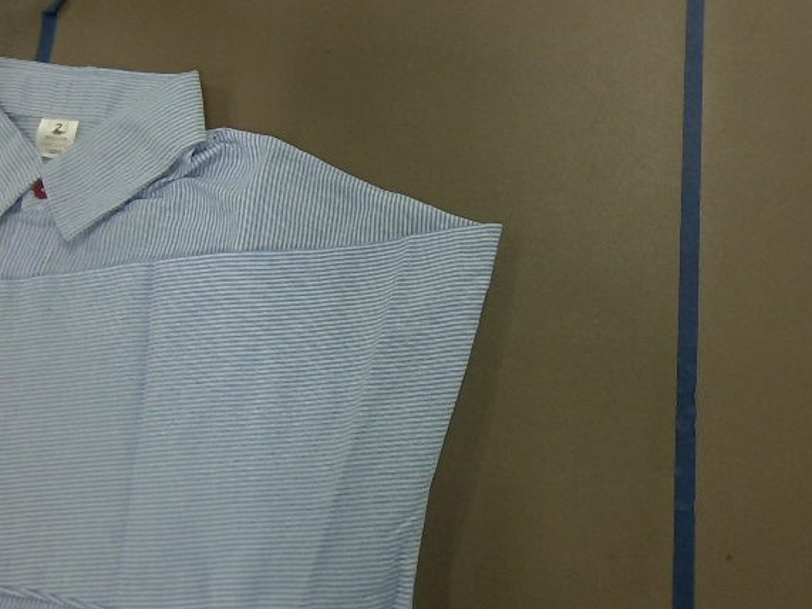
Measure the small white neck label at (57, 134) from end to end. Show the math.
Physical size ≈ 2.3 cm
Edge pixels: (57, 118), (57, 155)
Size in the image = 155 − 118 = 37 px
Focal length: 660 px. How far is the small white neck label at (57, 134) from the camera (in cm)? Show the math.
Depth = focal length × physical size / size in the image = 660 × 2.3 / 37 = 41.0 cm
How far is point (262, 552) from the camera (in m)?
0.330
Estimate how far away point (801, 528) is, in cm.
31.2
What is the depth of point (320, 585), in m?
0.324
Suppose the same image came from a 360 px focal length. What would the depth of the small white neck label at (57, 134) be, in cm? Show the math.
Depth = focal length × physical size / size in the image = 360 × 2.3 / 37 = 22.4 cm
